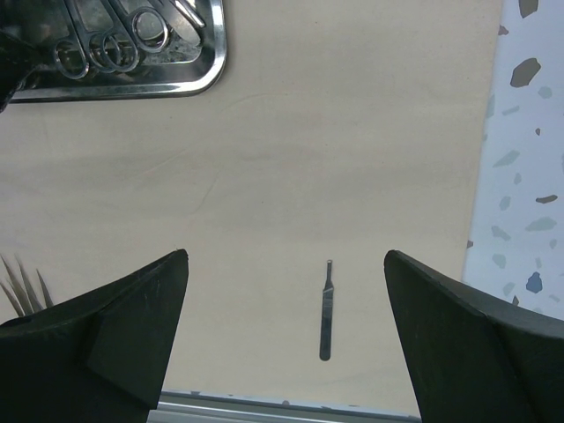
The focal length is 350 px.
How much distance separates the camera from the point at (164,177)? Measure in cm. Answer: 29.2 cm
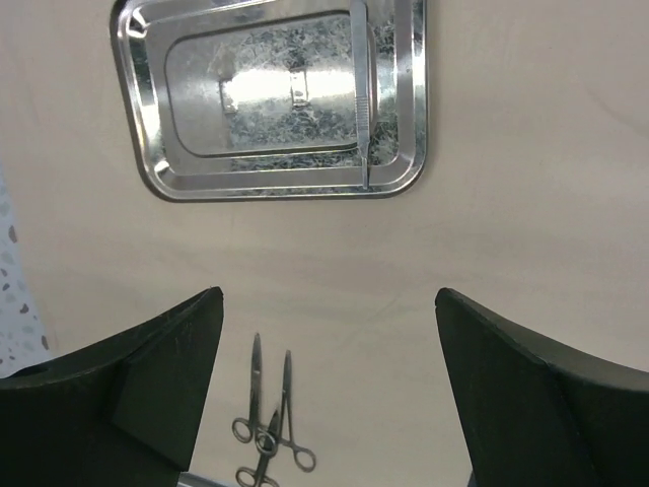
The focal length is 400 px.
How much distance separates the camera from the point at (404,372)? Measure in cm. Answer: 34.3 cm
